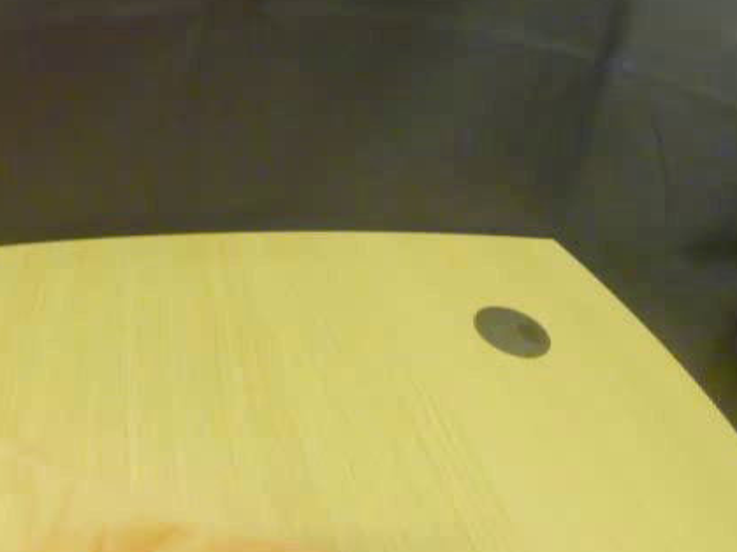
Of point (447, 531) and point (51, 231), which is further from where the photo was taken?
point (51, 231)

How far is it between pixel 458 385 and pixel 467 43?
302 mm

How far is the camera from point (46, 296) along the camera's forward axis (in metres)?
0.304

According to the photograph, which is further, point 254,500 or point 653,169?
point 653,169

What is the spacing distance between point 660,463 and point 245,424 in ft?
0.776

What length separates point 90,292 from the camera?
31.6 cm

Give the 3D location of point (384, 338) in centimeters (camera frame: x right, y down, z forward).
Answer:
(1.0, 4.1, 32.9)

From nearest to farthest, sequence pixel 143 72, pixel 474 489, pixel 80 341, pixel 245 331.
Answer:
pixel 474 489 < pixel 80 341 < pixel 245 331 < pixel 143 72

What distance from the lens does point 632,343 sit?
383 millimetres

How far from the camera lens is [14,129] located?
1.092 feet

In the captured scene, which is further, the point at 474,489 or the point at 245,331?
the point at 245,331

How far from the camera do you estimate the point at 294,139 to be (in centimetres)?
41.4

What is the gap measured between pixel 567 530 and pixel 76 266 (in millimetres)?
340

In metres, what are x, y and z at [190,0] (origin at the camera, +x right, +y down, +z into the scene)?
(-0.104, -0.224, 0.337)

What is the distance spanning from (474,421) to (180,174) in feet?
0.922

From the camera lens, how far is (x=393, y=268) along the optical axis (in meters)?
0.405

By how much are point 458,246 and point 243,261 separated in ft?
0.586

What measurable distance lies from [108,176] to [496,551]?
1.206ft

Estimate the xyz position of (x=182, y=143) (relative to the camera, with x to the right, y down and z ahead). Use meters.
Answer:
(-0.128, -0.114, 0.386)

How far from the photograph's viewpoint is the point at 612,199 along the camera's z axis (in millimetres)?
497

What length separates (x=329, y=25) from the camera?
1.240 ft

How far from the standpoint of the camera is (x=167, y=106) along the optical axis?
36.9 cm

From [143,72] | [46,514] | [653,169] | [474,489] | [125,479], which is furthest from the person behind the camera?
[653,169]
